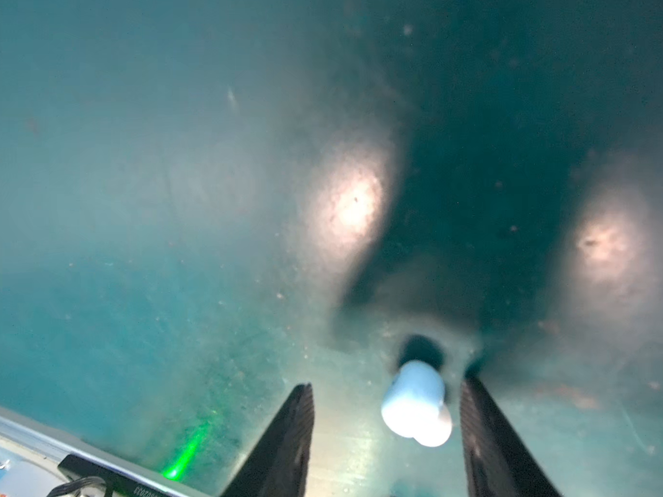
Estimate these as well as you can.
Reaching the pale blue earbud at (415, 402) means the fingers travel 10 millimeters right, 8 millimeters up and 5 millimeters back.
